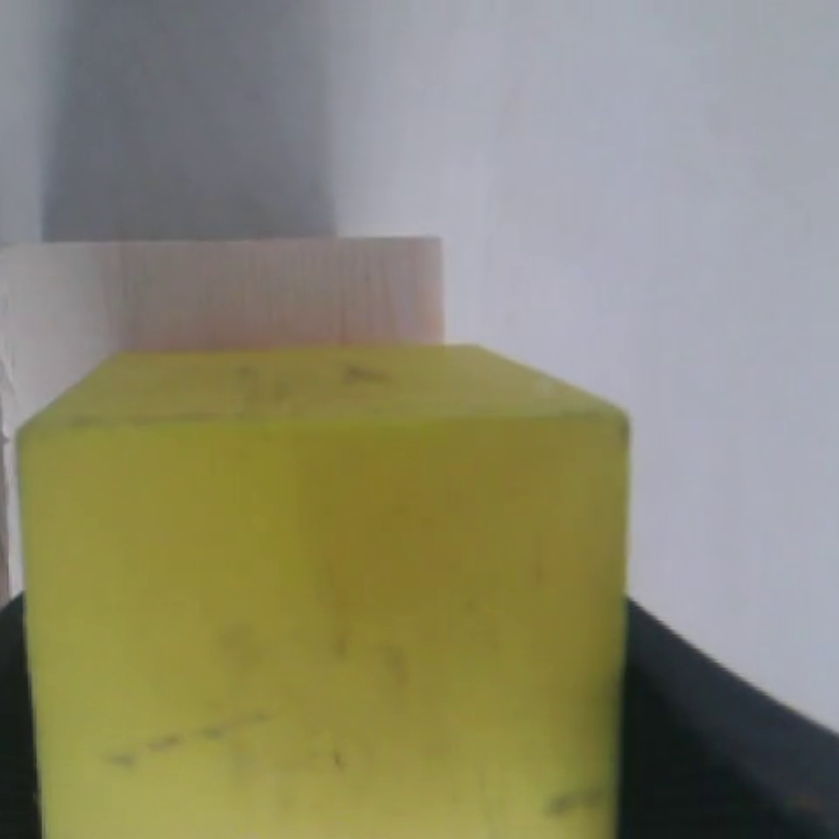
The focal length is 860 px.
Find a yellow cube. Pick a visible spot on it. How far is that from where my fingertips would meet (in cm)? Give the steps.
Where the fingertips would meet: at (316, 627), depth: about 12.0 cm
Yellow cube: at (325, 575), depth: about 7.8 cm
Forward = object depth - fingertip depth = 7.8 - 12.0 = -4.2 cm
Right of the fingertips: about 0.0 cm
Down from the fingertips: about -1.6 cm
Total distance = sqrt(forward^2 + right^2 + down^2) = sqrt((-4.2)^2 + 0.0^2 + (-1.6)^2) = 4.5 cm
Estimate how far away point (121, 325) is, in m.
0.15
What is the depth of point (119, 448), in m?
0.08
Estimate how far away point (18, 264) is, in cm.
14.3
